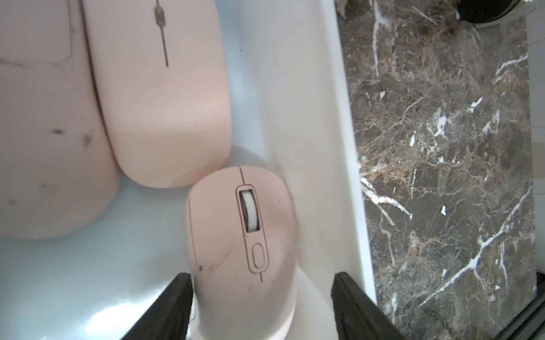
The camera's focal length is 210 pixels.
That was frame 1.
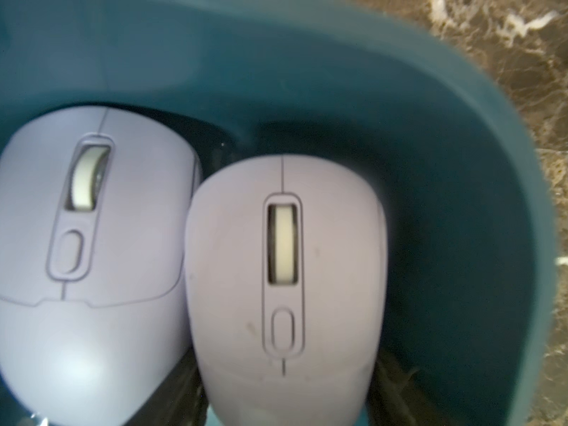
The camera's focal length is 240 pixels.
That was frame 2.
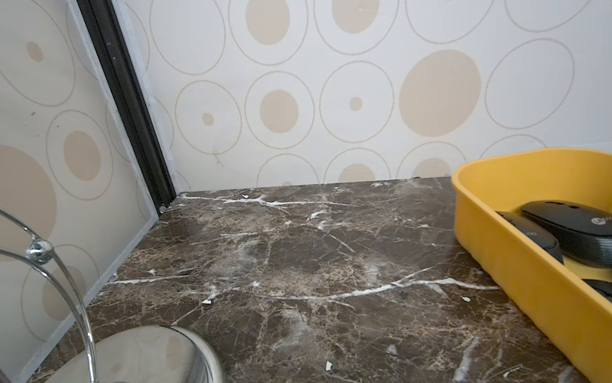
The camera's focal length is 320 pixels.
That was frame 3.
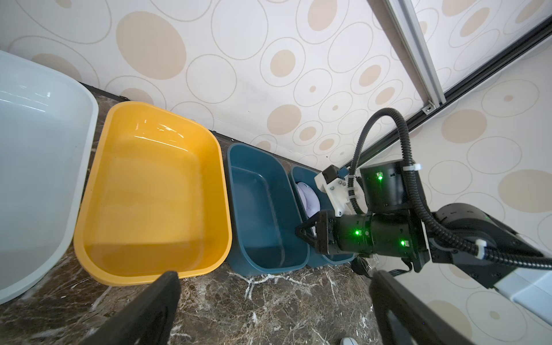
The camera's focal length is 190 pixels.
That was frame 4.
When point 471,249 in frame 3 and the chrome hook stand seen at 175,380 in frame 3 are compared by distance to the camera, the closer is the chrome hook stand seen at 175,380 in frame 3.
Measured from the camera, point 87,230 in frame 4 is 200 millimetres away.
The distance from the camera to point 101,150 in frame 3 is 412 millimetres.
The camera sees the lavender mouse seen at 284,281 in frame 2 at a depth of 60 millimetres.
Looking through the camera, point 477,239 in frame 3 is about 283 millimetres away.
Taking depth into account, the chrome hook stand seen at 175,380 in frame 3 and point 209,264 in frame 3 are 144 millimetres apart.
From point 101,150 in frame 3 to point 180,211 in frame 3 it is 125 millimetres.
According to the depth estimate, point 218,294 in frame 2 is 61 millimetres from the camera.
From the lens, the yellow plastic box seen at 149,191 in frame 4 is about 296 millimetres away.
